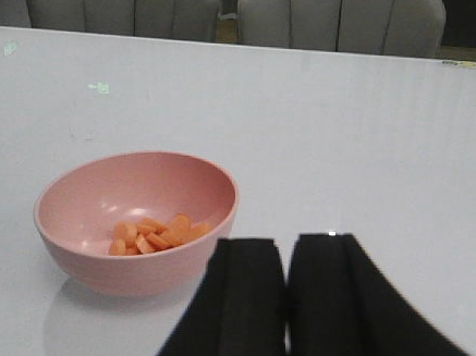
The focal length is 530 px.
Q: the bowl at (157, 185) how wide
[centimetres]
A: Approx. 12.3 centimetres
